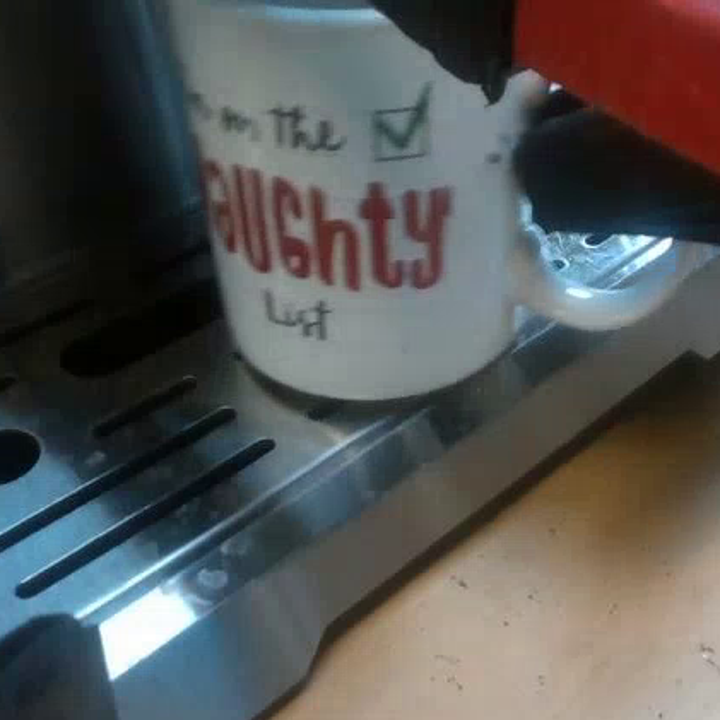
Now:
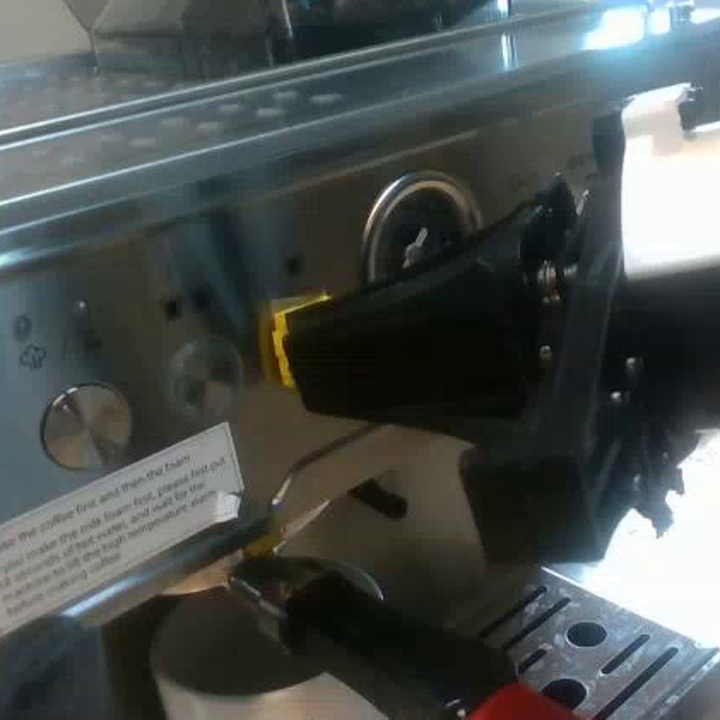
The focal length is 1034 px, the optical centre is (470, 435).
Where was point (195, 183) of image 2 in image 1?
out of view
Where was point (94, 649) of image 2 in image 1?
on the gripper
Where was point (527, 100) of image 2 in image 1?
out of view
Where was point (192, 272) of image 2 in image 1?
out of view
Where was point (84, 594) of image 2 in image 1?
out of view
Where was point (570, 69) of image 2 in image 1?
out of view
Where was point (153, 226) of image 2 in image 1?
out of view
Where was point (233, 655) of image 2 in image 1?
out of view
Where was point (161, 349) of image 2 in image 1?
out of view
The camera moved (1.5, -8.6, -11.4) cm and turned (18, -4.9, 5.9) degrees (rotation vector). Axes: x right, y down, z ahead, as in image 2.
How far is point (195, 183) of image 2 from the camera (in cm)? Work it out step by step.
Same point in image 1: out of view, so can't triangulate
Depth: about 23.3 cm
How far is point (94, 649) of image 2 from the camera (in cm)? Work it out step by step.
Same point in image 1: it moves with the camera, so can't triangulate
Depth: about 11.9 cm
